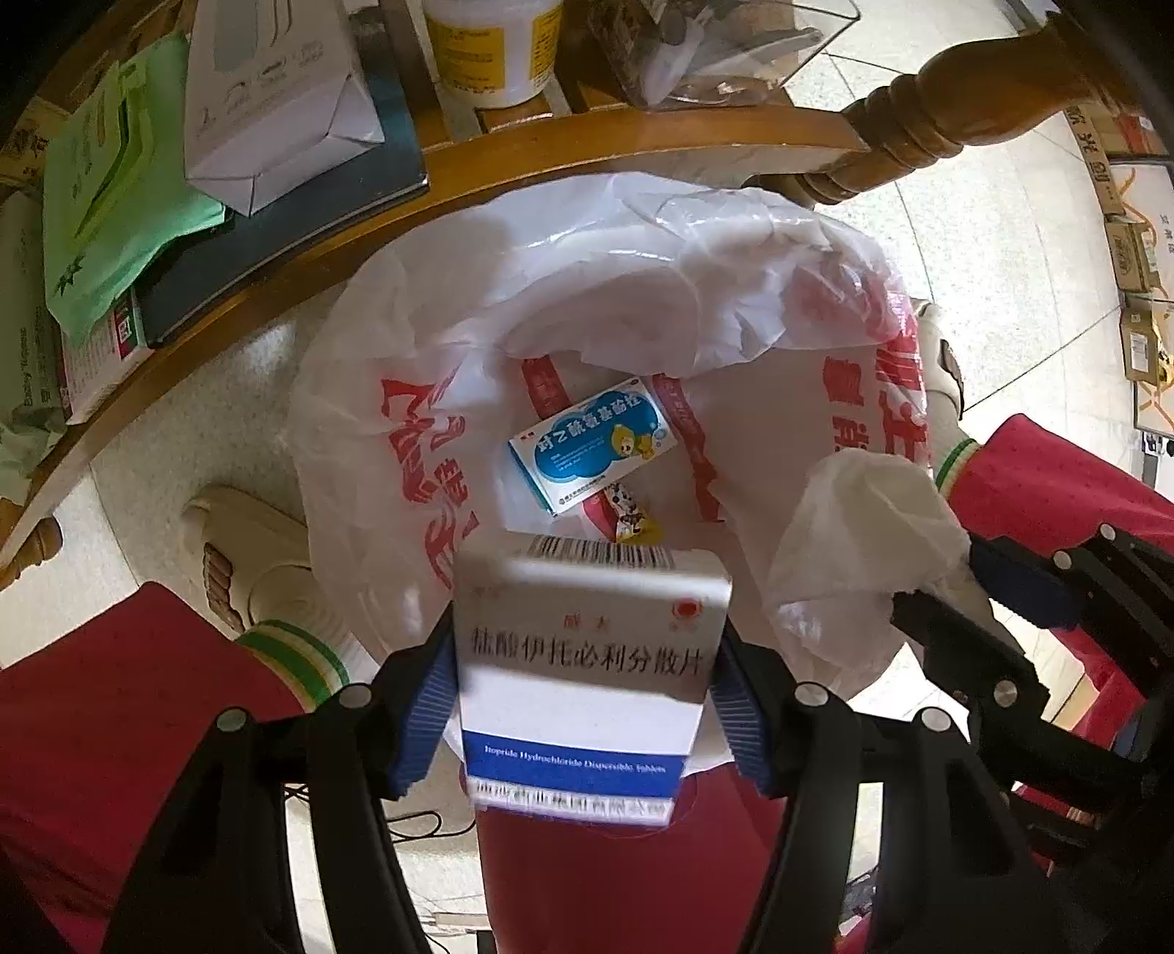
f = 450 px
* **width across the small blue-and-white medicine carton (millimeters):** 59
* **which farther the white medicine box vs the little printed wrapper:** little printed wrapper
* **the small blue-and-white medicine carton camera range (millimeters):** 305
